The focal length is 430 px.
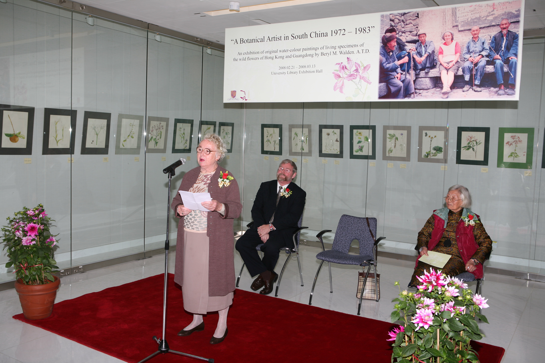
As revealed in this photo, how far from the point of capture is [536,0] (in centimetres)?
474

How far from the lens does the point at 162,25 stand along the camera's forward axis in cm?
654

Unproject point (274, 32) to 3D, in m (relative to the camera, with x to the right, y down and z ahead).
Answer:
(0.02, -1.82, 5.25)

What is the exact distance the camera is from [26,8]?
4.98 m

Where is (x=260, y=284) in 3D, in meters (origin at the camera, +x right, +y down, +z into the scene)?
(-0.15, 1.24, 5.20)

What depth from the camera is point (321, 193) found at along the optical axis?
24.8ft

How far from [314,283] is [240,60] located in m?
2.92

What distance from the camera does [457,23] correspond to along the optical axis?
4.39m

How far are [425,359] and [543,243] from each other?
4.87 m

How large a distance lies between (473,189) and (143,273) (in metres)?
4.87

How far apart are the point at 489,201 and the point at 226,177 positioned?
4.46 metres

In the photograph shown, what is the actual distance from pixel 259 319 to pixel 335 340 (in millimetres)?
818

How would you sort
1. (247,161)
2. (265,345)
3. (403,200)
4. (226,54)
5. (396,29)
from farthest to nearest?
(247,161)
(403,200)
(226,54)
(396,29)
(265,345)

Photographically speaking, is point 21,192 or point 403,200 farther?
point 403,200

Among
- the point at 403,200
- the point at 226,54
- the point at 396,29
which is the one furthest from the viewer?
the point at 403,200

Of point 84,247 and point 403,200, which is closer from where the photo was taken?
point 84,247

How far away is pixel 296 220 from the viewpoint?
5.36 m

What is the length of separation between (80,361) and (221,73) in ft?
18.4

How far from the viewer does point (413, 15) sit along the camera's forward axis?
4.56 meters

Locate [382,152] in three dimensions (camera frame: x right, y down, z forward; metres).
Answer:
(1.79, -0.48, 7.00)

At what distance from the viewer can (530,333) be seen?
4156 millimetres

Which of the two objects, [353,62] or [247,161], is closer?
[353,62]

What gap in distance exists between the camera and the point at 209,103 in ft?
25.2
